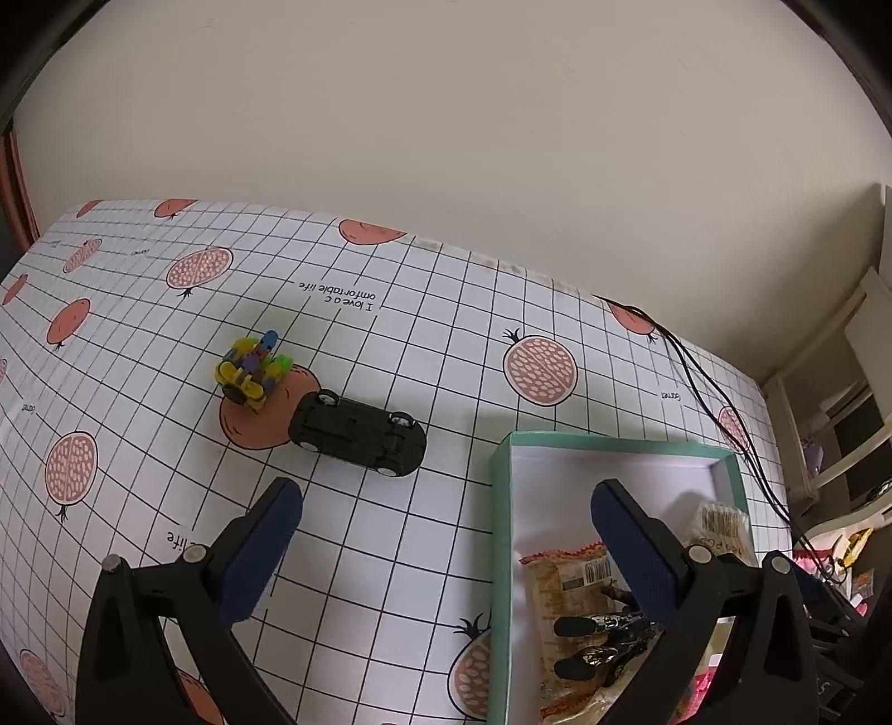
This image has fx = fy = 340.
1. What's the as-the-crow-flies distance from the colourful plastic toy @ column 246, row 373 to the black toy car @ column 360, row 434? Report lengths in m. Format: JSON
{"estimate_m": 0.073}
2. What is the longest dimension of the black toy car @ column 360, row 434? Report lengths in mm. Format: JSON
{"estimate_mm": 73}
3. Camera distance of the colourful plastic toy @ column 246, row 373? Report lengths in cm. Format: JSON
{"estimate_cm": 16.7}
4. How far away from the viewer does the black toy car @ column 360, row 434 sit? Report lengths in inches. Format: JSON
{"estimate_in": 6.9}
